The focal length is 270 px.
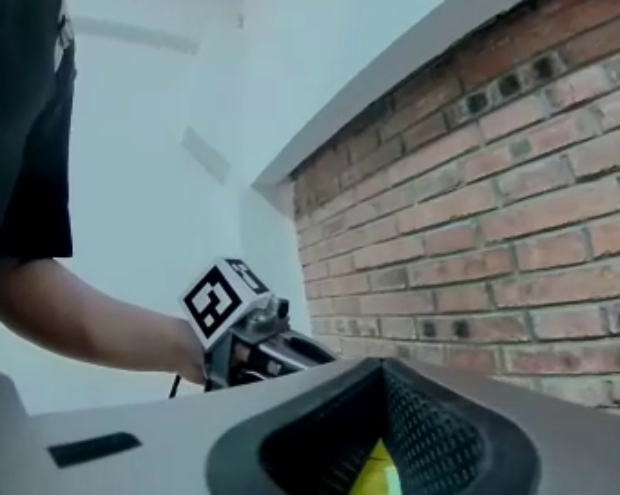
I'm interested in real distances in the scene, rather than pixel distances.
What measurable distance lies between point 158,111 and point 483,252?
1.237m

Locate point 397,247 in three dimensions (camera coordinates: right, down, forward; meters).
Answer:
(0.196, 0.001, 0.595)

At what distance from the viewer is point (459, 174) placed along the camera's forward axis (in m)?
0.449

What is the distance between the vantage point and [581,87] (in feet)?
0.788

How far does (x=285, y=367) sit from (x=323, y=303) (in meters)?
0.637

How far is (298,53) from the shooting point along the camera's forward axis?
0.688 m

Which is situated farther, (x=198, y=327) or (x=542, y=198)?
(x=542, y=198)

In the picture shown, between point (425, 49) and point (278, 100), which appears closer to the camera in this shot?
point (425, 49)

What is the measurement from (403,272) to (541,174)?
0.350m

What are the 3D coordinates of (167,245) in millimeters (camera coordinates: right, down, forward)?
(-504, -3, 976)

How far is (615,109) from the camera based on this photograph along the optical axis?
20.2cm

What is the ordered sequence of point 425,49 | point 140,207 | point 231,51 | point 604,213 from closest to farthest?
1. point 604,213
2. point 425,49
3. point 140,207
4. point 231,51

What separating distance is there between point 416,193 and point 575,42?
41.6 cm

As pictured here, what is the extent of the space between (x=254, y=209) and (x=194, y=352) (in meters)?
0.747

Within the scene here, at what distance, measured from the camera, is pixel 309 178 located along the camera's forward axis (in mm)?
927

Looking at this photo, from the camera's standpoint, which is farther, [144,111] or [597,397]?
[144,111]

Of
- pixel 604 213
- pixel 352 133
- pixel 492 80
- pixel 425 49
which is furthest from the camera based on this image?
pixel 352 133

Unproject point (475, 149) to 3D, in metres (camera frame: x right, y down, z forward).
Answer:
(0.295, -0.181, 0.417)

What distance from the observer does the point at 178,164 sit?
3.403 ft

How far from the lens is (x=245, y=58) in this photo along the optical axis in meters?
1.100

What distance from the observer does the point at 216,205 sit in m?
1.073

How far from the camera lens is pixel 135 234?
935 mm

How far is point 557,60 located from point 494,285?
40.6cm
